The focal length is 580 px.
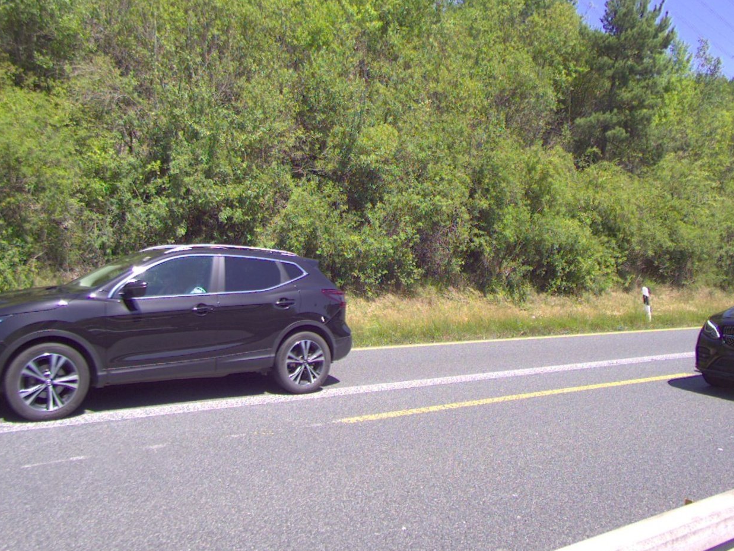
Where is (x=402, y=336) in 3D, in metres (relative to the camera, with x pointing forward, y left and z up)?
(7.40, -0.43, -0.74)

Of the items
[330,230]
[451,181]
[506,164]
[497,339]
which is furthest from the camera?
[506,164]

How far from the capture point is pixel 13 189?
11.2m

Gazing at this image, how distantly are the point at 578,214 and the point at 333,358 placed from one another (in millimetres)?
15990

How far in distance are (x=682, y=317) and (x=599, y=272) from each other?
3.94 m

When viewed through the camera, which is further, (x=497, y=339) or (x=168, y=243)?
(x=168, y=243)

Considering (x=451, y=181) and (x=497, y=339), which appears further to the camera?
(x=451, y=181)

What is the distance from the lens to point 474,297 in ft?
54.7

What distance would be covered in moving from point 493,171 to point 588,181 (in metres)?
5.05

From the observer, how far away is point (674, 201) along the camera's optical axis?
22.5 metres

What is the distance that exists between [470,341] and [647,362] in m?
2.96

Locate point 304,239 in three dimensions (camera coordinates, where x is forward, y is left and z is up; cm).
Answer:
(1398, 153, 83)

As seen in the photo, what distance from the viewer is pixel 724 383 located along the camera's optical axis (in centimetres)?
796

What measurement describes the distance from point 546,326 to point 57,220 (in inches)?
438

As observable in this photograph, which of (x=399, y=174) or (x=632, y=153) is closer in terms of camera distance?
(x=399, y=174)

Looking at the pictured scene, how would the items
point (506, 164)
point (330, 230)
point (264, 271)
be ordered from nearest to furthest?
1. point (264, 271)
2. point (330, 230)
3. point (506, 164)

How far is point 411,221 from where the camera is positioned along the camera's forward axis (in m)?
15.4

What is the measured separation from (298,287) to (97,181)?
7.50 m

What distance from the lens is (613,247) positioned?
71.0 ft

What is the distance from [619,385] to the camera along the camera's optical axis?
24.9ft

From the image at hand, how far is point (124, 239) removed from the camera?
1225 cm

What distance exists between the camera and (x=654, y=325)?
15.1 m

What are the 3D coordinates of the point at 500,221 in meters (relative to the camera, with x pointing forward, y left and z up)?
(16.81, -3.74, 1.46)
